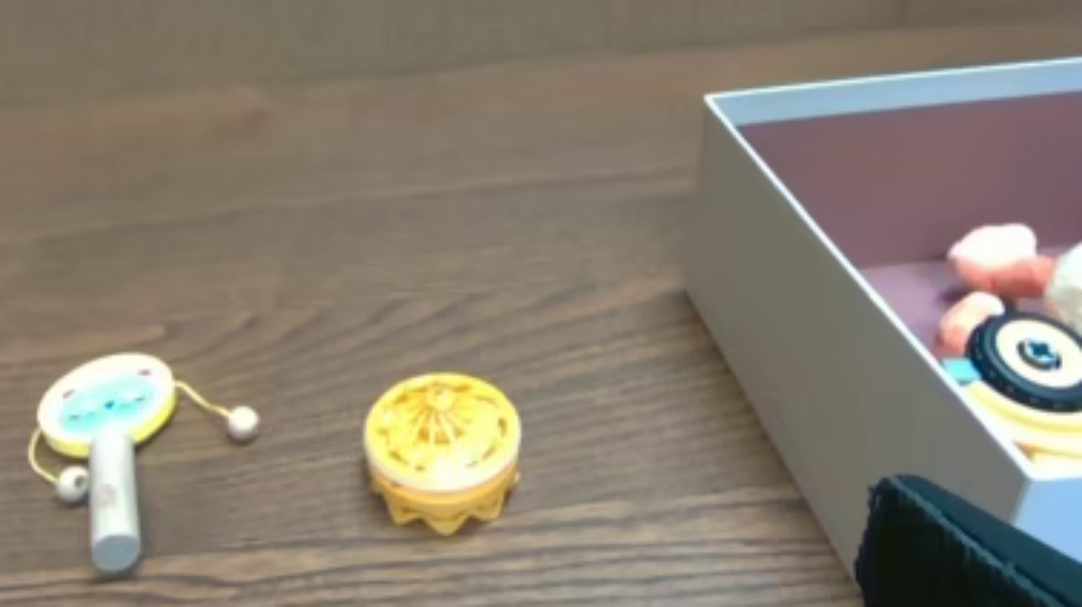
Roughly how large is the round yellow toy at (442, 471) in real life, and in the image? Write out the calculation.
Real size ≈ 5.4 cm
Edges: (442, 373), (442, 533)
Apparent size = 533 − 373 = 160 px
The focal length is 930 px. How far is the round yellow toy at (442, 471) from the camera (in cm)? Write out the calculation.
Distance = focal length × real size ÷ apparent size = 930 × 5.4 ÷ 160 = 31.4 cm
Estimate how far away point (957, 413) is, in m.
0.209
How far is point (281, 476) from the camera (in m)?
0.322
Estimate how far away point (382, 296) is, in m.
0.408
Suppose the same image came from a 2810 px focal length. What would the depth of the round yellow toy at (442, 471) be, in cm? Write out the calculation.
Distance = focal length × real size ÷ apparent size = 2810 × 5.4 ÷ 160 = 94.8 cm
